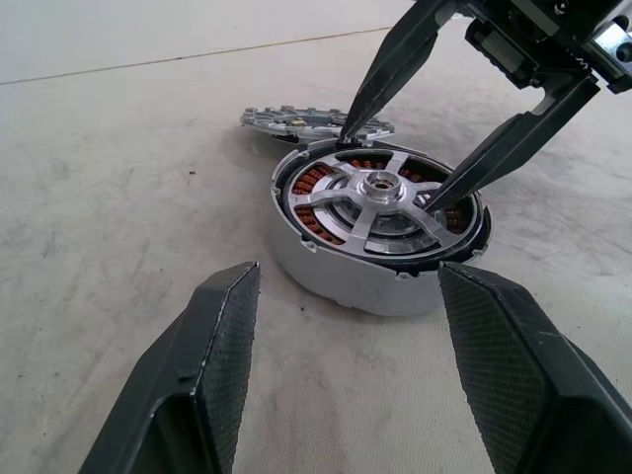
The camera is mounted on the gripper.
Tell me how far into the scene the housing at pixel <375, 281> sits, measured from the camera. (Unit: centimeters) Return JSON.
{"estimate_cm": 13.5}
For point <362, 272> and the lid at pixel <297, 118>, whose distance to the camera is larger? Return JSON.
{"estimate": "lid at pixel <297, 118>"}
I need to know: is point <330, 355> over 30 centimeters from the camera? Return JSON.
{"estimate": false}
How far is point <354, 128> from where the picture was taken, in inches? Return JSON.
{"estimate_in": 7.0}
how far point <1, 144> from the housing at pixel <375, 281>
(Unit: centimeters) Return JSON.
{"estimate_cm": 20.1}
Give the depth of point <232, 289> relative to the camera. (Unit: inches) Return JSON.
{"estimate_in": 3.1}
